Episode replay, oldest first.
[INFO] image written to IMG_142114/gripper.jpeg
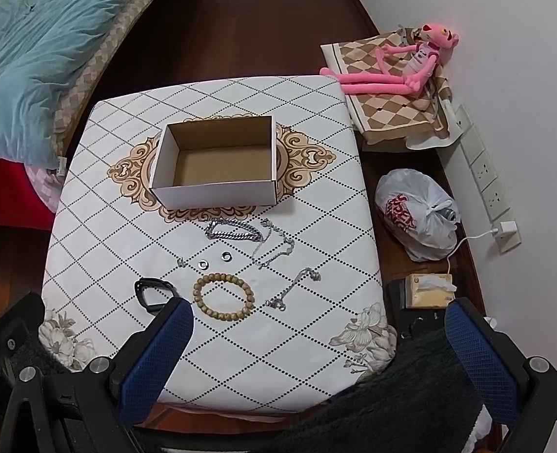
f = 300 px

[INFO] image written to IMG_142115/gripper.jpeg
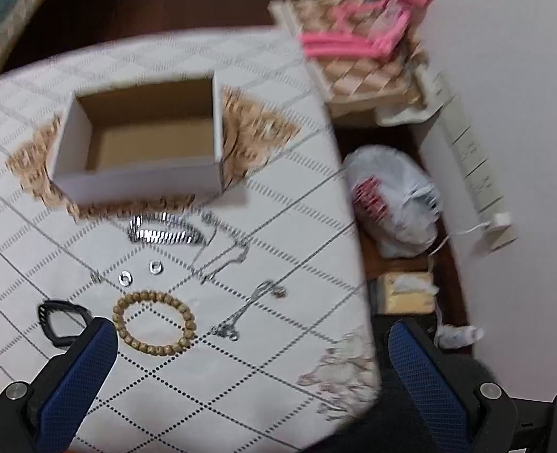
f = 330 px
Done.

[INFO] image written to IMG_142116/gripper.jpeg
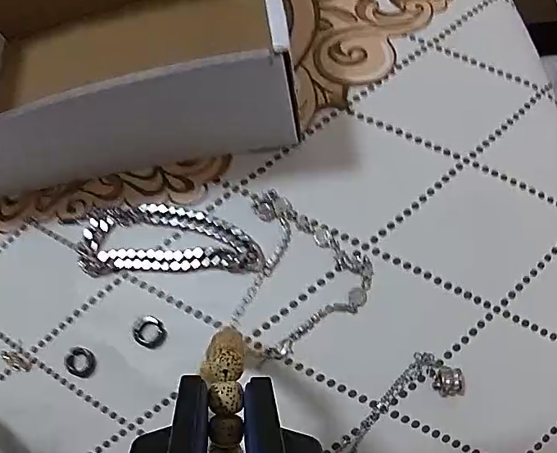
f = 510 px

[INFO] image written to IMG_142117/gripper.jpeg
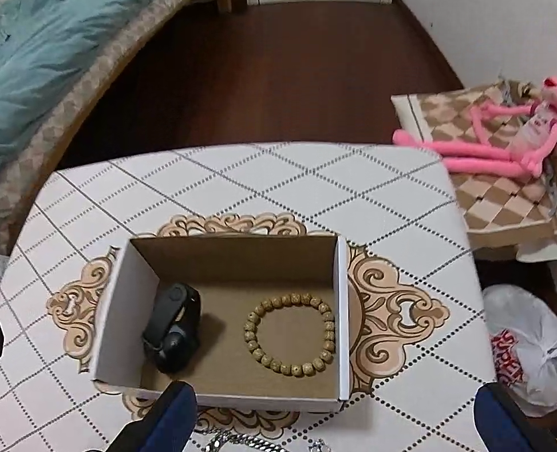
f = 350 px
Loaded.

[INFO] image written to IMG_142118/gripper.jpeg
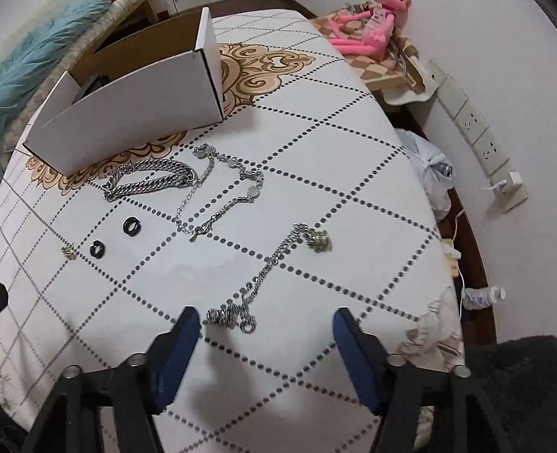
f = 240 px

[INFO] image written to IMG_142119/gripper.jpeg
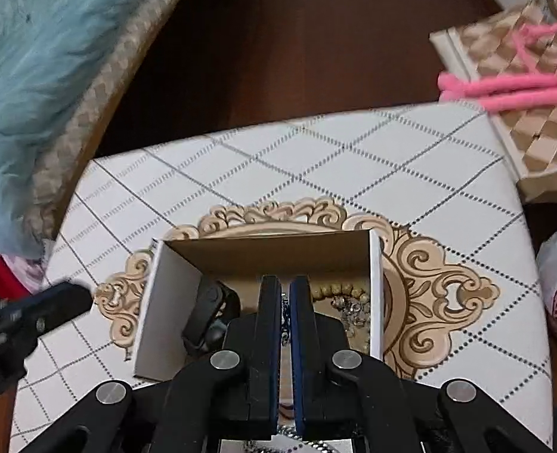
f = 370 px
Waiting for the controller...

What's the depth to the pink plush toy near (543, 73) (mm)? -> 583 mm.
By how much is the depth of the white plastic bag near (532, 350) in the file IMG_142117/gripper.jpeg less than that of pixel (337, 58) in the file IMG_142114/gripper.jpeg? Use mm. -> 444 mm.
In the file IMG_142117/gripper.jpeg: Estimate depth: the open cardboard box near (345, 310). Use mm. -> 223 mm.
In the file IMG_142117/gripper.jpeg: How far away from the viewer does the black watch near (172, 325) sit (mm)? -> 263 mm.
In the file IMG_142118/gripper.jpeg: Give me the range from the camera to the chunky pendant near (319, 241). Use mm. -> 142 mm.
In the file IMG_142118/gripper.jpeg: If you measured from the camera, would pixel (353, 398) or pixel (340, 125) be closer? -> Pixel (353, 398).
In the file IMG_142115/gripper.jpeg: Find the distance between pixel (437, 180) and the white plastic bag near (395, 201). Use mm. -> 222 mm.
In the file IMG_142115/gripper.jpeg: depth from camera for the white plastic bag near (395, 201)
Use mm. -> 688 mm.
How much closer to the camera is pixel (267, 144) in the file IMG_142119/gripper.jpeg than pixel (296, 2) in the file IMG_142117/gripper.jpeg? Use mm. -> 1634 mm.
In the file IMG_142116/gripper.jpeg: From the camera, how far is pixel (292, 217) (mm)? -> 224 mm.
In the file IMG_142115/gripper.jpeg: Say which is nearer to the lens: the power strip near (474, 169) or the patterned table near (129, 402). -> The patterned table.
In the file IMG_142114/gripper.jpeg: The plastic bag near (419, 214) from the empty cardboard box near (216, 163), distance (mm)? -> 535 mm.
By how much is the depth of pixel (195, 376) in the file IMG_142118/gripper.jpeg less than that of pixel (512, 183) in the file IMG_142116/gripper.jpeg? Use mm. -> 101 mm.
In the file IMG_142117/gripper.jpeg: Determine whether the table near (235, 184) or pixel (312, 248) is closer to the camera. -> Pixel (312, 248).
